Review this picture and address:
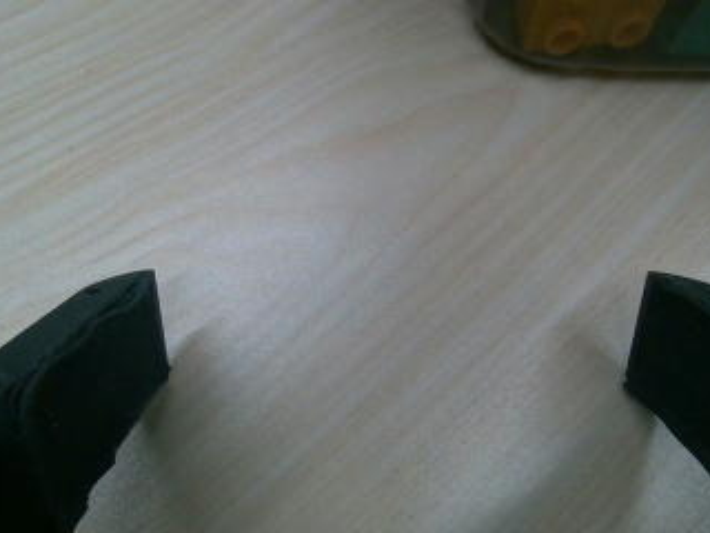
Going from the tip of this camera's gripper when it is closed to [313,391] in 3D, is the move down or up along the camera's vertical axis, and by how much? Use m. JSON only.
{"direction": "down", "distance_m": 0.017}

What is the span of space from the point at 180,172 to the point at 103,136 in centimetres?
2.5

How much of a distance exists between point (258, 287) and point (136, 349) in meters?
0.03

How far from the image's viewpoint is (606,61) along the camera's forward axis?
12.6 centimetres

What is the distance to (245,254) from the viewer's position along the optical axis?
10.8cm

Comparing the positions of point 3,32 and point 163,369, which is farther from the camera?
point 3,32

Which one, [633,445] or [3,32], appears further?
[3,32]

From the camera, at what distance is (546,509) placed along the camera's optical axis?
8.5 centimetres

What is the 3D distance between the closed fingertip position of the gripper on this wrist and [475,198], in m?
0.03

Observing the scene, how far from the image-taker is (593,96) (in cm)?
12.8

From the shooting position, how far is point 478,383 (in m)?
0.10

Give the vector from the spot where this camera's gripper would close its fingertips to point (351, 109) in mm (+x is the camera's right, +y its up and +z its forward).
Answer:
(-10, 49, 13)

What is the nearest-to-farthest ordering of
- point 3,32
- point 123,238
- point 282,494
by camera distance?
point 282,494
point 123,238
point 3,32

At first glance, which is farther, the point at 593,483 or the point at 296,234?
the point at 296,234

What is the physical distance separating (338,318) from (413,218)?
3.0cm

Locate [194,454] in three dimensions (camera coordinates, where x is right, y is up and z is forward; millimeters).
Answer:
(-30, -35, 89)

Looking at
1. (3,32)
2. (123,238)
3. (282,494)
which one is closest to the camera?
(282,494)

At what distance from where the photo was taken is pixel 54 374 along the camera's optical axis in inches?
2.31

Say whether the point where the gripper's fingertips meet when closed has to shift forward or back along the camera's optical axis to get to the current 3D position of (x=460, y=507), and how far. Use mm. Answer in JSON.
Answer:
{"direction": "back", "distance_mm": 28}

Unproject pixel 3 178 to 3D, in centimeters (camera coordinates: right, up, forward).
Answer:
(-8.6, 2.1, 11.7)

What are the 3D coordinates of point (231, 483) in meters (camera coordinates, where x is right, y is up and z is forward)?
(-0.022, -0.039, 0.087)

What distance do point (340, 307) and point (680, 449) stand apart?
7.0cm

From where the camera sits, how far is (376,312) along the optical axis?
102mm

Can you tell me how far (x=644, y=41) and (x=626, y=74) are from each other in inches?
0.43

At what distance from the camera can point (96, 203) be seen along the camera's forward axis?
114 millimetres

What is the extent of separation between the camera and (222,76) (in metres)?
0.13

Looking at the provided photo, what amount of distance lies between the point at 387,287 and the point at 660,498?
0.06 meters
